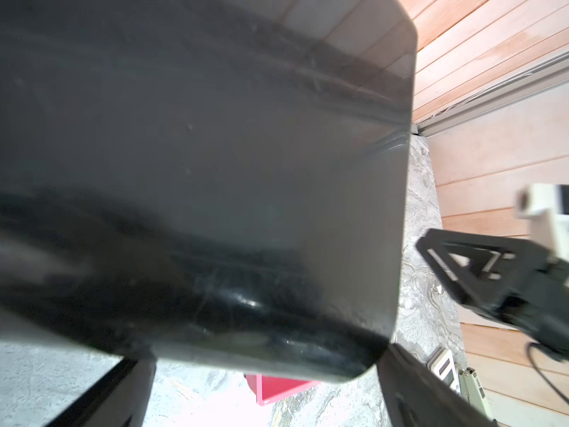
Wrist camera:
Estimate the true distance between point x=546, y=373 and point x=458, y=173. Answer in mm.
Approximately 409 mm.
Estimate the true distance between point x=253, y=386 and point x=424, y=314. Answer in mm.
Approximately 387 mm.
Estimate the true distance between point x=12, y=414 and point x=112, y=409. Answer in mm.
Approximately 164 mm.
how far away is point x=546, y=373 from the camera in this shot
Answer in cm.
51.0 cm from the camera.
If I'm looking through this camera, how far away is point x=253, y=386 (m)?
Its depth is about 0.228 m.
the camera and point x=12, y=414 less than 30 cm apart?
yep
